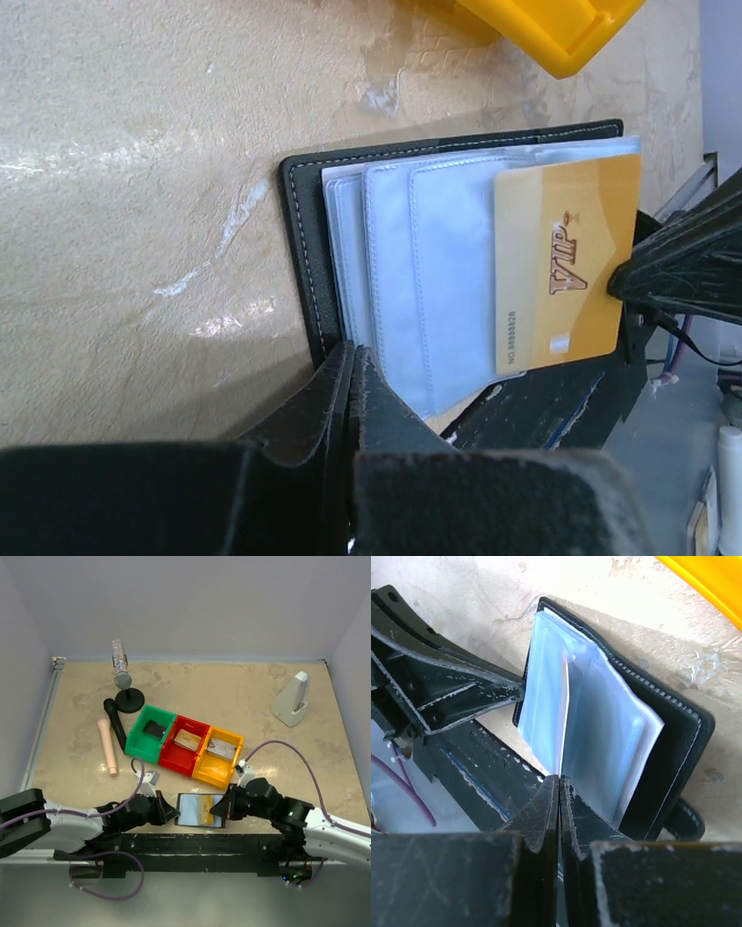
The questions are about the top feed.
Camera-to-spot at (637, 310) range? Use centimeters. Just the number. 35.0
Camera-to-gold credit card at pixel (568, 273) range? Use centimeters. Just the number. 17.4
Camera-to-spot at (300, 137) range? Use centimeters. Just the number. 14.0
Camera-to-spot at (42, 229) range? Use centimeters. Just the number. 9.5
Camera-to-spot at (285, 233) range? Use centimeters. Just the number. 13.7
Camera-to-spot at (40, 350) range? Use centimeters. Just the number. 9.5
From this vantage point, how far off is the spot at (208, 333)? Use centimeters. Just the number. 12.1
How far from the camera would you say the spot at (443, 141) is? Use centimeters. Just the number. 16.9
